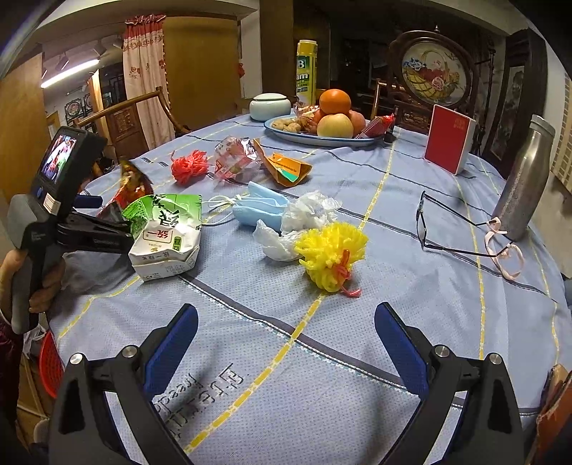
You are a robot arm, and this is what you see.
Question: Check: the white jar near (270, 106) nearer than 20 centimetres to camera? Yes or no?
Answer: No

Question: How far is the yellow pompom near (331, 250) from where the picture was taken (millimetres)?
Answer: Around 147 millimetres.

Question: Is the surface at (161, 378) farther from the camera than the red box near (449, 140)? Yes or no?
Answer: No

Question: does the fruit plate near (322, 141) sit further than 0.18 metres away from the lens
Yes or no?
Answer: Yes

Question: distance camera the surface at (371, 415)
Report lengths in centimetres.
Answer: Roughly 9.5 centimetres from the viewpoint.

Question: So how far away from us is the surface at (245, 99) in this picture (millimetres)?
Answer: About 2056 millimetres.

